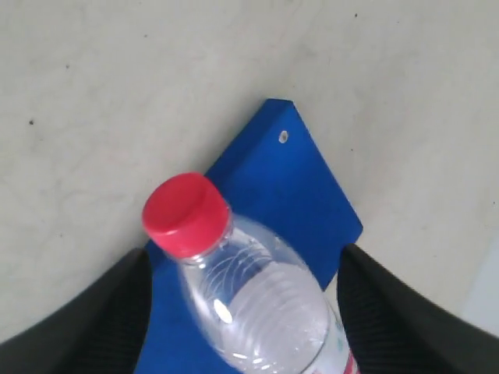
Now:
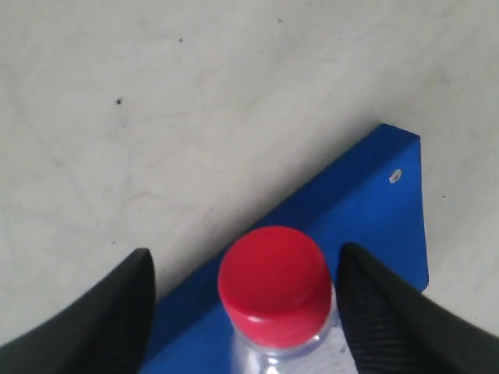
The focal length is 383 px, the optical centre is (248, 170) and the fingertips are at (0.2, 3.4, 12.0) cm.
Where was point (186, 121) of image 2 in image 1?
[92, 127]
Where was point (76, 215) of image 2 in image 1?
[22, 218]
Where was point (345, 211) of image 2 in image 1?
[247, 173]
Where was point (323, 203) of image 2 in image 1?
[228, 171]
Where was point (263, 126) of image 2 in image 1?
[161, 119]
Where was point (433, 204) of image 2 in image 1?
[344, 159]
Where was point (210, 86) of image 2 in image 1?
[104, 96]
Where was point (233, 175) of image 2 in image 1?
[147, 164]
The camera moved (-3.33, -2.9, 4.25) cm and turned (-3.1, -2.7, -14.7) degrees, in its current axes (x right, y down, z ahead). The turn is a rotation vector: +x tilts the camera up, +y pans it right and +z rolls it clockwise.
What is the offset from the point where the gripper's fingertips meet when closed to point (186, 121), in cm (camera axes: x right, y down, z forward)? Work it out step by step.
Match in image 1: (92, 127)
Lens distortion: small
With the camera's turn undone = (92, 127) rotated by (3.1, 2.7, 14.7) degrees = (129, 71)
Shift in x = 129 − 186 = -57 px
Pixels from centre = 129 − 248 = -119 px
Depth = (focal length × move right − pixels from centre × move ahead) / shift = (383 × (-3.33) − (-119) × 4.25) / (-57) = (-1275.39 − (-505.75)) / (-57) = -769.64 / (-57) = 13.5 cm
Right of the camera = (x − centre x) × depth / focal length = (186 − 248) × 13.5 / 383 = -2.2 cm
Down from the camera = (y − centre y) × depth / focal length = (121 − 170) × 13.5 / 383 = -1.7 cm
From the fingertips = (right, down, depth) − fingertips = (-2.2, -1.7, 13.5) − (0.2, 3.4, 12.0) = (-2.4, -5.1, 1.5) cm
Would closing now pinch that exact spot? no
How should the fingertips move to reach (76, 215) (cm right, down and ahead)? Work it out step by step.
Match in image 1: (22, 218)
Lens distortion: small
With the camera's turn undone = (22, 218) rotated by (3.1, 2.7, 14.7) degrees = (44, 141)
Shift in y = 141 − 215 = -74 px
Pixels from centre = 141 − 170 = -29 px
Depth = (focal length × move down − pixels from centre × move ahead) / shift = (383 × (-2.9) − (-29) × 4.25) / (-74) = (-1110.7 − (-123.25)) / (-74) = -987.45 / (-74) = 13.3 cm
Right of the camera = (x − centre x) × depth / focal length = (76 − 248) × 13.3 / 383 = -6.0 cm
Down from the camera = (y − centre y) × depth / focal length = (215 − 170) × 13.3 / 383 = 1.6 cm
From the fingertips = (right, down, depth) − fingertips = (-6.0, 1.6, 13.3) − (0.2, 3.4, 12.0) = (-6.2, -1.8, 1.3) cm
Would closing now pinch that exact spot? no
